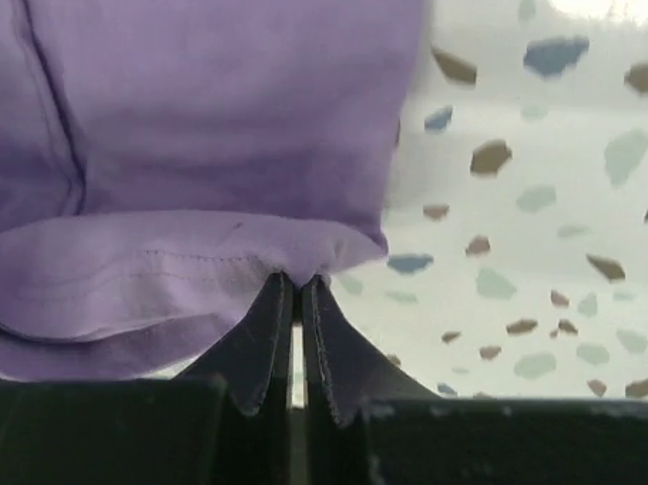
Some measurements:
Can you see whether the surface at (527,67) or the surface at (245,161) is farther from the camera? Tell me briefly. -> the surface at (245,161)
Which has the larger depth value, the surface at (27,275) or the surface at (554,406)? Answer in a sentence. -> The surface at (27,275) is more distant.
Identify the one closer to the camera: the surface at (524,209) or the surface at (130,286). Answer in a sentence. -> That's the surface at (130,286).
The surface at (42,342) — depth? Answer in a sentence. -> I'd say 0.191m.
